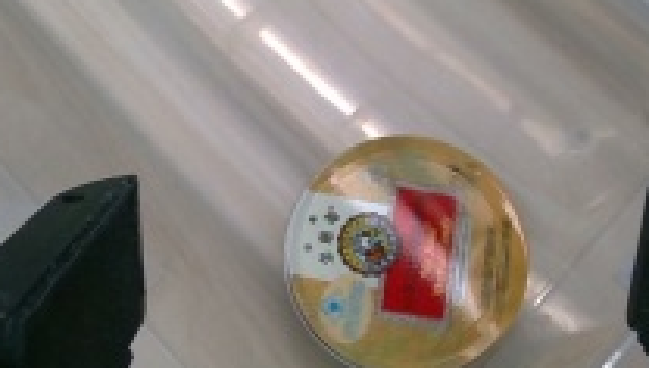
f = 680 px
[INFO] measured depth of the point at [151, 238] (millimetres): 223
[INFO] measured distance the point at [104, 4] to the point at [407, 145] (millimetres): 125
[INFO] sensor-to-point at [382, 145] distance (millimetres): 209
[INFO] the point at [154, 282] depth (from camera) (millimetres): 219
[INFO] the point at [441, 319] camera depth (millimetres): 197
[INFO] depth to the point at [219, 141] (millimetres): 233
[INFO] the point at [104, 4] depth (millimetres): 247
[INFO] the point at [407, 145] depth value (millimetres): 209
